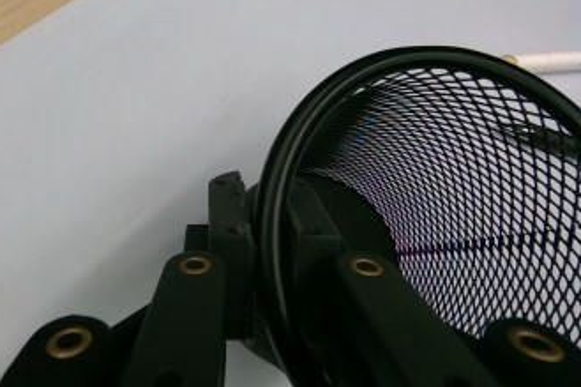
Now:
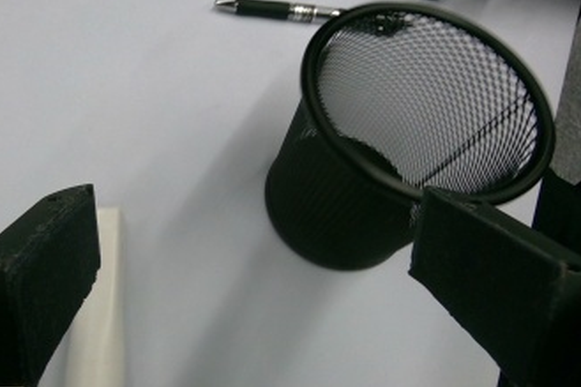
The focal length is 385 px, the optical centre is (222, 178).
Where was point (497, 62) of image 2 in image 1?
out of view
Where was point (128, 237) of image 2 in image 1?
out of view
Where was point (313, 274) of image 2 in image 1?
out of view
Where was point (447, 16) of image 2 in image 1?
moved
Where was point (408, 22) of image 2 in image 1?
out of view
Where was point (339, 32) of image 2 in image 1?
out of view
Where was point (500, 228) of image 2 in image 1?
on the gripper
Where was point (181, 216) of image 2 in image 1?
out of view
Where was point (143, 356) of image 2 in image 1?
out of view
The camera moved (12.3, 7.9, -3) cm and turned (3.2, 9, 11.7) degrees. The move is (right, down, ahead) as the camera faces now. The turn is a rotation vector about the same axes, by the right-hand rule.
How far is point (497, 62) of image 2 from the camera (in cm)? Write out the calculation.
Match in image 1: out of view, so can't triangulate
Estimated depth ≈ 15.1 cm
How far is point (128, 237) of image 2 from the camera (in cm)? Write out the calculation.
Match in image 1: out of view, so can't triangulate
Estimated depth ≈ 20.5 cm
